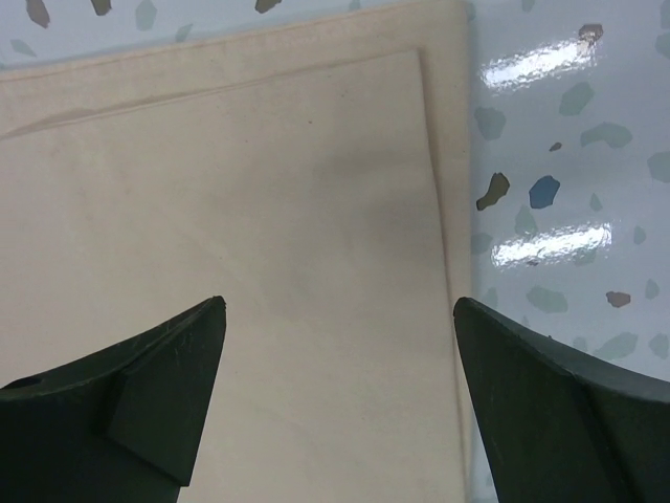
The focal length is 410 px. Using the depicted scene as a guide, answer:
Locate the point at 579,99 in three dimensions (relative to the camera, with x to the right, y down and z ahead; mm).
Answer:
(99, -67, 172)

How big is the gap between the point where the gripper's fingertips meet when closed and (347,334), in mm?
93

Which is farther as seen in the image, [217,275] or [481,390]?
[217,275]

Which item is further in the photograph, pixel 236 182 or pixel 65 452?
pixel 236 182

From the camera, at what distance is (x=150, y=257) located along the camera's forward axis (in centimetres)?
24.7

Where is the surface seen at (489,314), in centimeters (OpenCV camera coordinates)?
(4.3, 1.7, 12.1)

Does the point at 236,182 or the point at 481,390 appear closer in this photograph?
the point at 481,390

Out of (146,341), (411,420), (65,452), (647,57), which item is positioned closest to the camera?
(65,452)

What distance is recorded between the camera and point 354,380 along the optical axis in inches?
9.81

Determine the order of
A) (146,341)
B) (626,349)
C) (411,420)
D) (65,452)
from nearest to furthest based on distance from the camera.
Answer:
(65,452) → (146,341) → (626,349) → (411,420)

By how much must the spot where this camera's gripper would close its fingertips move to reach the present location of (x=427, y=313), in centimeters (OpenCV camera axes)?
(4.7, 1.2, 7.3)

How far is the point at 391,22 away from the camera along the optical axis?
0.579ft

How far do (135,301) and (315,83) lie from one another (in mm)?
176

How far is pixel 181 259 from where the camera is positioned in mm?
244

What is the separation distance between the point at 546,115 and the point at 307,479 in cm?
27.1

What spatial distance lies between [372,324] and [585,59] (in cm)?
15.9

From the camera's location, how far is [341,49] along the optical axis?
0.606 ft

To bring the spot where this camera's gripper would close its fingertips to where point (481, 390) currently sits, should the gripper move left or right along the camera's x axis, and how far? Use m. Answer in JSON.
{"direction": "right", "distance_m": 0.042}

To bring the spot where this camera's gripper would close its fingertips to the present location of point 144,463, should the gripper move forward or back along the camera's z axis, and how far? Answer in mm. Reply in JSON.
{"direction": "back", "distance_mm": 60}

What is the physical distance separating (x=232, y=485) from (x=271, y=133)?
26.1 centimetres

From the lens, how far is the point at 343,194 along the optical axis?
0.208m

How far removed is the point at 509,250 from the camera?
0.201m

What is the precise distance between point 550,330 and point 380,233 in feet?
0.332

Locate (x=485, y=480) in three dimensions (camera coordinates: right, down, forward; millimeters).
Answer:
(89, 139, 256)

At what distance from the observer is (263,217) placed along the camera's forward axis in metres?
0.223

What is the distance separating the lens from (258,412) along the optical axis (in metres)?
0.276

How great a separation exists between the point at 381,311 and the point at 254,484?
18.0 cm
